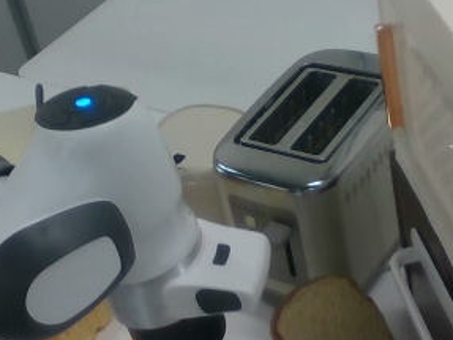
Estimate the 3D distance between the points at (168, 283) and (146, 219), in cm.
6.0
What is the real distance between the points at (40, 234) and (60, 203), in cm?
2.5
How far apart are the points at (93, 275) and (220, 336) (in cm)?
16.4
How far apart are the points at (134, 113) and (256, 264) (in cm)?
15.0
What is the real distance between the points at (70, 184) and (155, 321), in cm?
14.3
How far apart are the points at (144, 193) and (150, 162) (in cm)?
2.2
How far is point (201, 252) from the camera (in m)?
0.699
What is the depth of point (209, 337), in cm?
73.0
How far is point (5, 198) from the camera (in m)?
0.621
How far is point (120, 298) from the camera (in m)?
0.690
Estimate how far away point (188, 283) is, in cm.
67.8
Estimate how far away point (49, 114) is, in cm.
63.6
